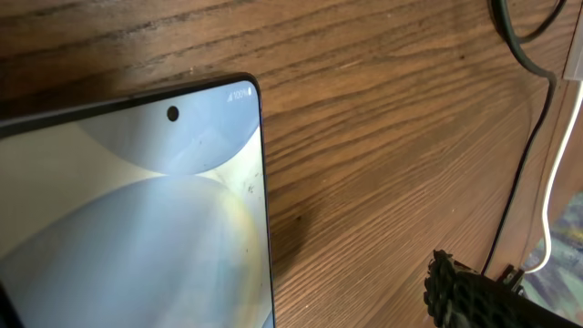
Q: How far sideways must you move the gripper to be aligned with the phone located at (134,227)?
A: left: 4.4 centimeters
